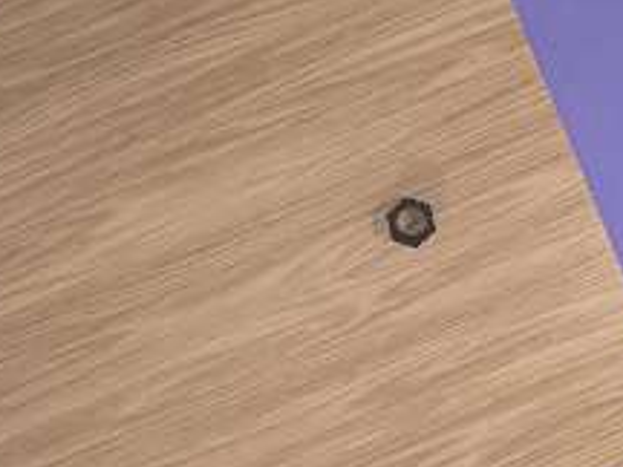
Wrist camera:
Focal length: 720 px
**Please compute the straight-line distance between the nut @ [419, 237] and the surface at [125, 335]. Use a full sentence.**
The straight-line distance between the nut @ [419, 237] and the surface at [125, 335] is 18.1cm.

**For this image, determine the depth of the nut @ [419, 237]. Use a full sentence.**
The camera depth at the nut @ [419, 237] is 40.2cm.

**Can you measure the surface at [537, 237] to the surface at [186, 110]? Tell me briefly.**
Straight-line distance, the surface at [537, 237] to the surface at [186, 110]: 21.5cm.

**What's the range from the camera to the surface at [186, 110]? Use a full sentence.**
Measured from the camera, the surface at [186, 110] is 43.0cm away.

